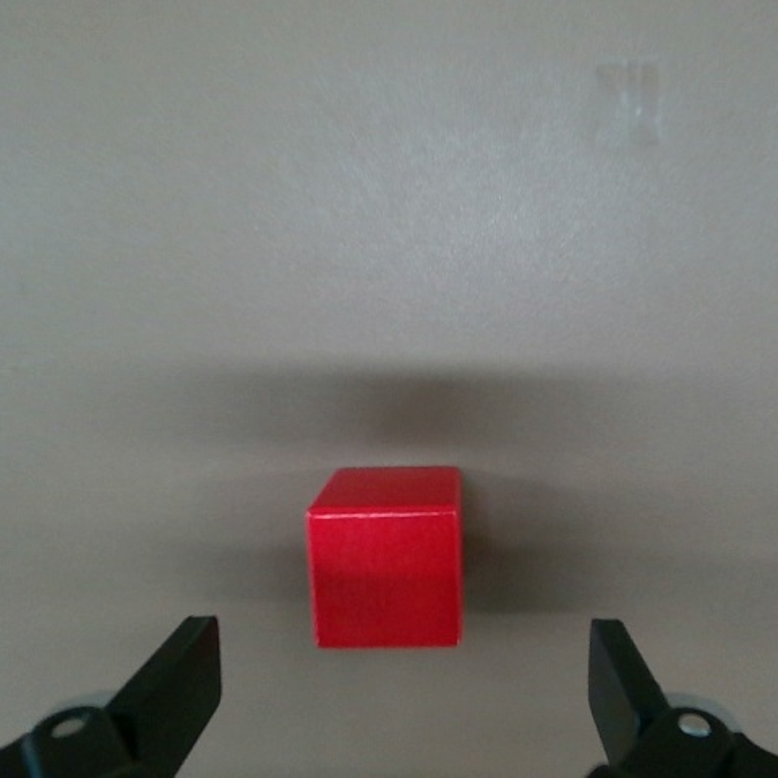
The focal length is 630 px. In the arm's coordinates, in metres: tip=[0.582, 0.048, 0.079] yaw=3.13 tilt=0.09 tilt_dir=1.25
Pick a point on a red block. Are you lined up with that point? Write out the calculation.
Red block: pixel (384, 556)
Where the gripper would land: (416, 572)
Error right in the picture ≈ -0.009 m
Error up in the picture ≈ 0.005 m
Picture right, in the arm's axes = (cos(yaw), sin(yaw)) = (cos(3.13), sin(3.13)) = (-1.000, 0.012)
Picture up, in the arm's axes = (-sin(yaw), cos(yaw)) = (-0.012, -1.000)
Move = error right × picture right + error up × picture up = -0.009 × (-1.000, 0.012) + 0.005 × (-0.012, -1.000) = (0.009, -0.005) m
New position = tip + move = (0.582, 0.048) + (0.009, -0.005) = (0.591, 0.043) m
Distance to move = √(0.009² + (-0.005)²) = 0.010 m
Lined up (within 0.02 m)? 0.010 < 0.02, so yes
